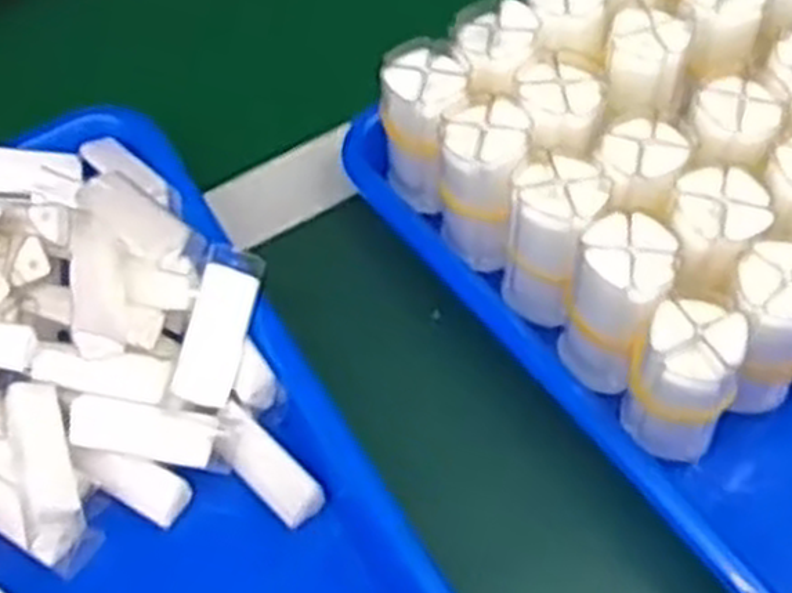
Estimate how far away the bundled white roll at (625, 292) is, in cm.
42.6
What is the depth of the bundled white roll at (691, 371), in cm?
40.6
